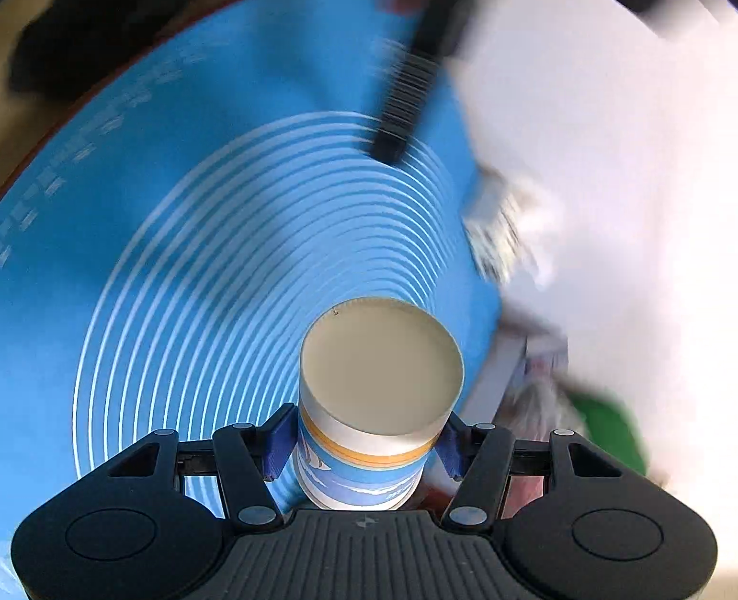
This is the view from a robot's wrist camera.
The distance between the camera and the blue mat at (151, 279) comes out to 5.5 in.
The photo places the blue-and-white paper cup at (367, 423) at a depth of 3.6 in.
Point (392, 229) is at a depth of 11.1 in.
From the blue-and-white paper cup at (367, 423) to the blue mat at (151, 279) it is 4.6 in.
Point (297, 297) lies at roughly 8.6 in from the camera.
The estimated depth of point (450, 228) from the camera is 14.7 in.
Point (169, 447) lies at roughly 2.9 in from the camera.
